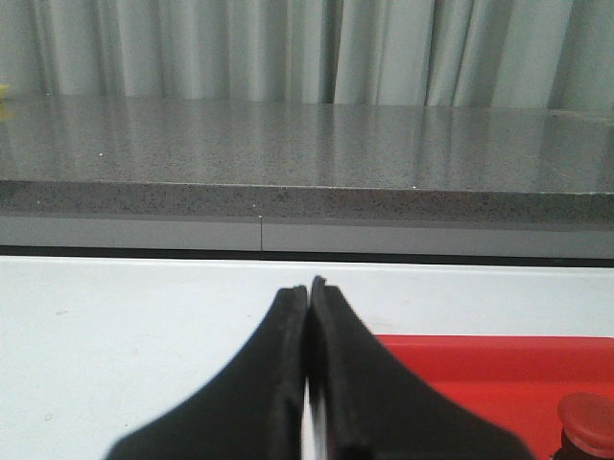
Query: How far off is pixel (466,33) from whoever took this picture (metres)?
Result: 1.058m
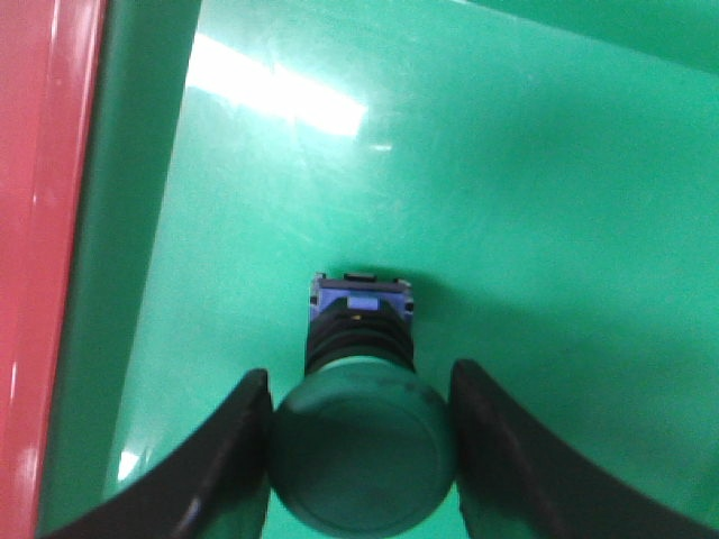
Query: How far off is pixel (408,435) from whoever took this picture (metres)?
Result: 0.104m
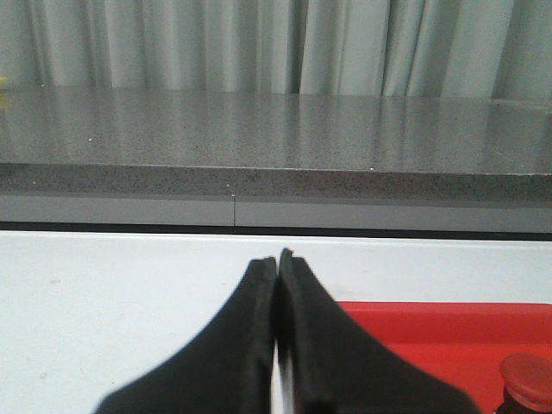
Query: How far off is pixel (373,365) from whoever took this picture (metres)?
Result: 0.068m
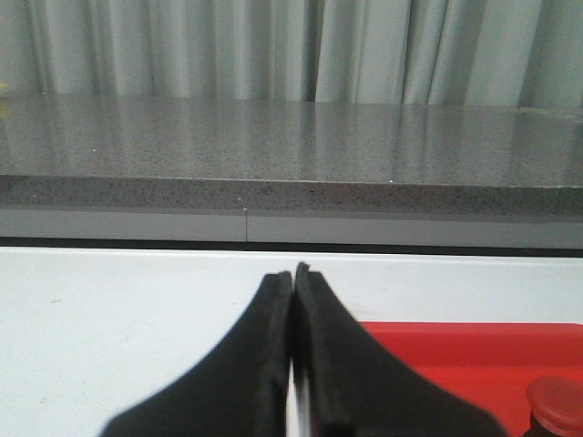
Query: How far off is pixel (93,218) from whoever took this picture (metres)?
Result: 0.565m
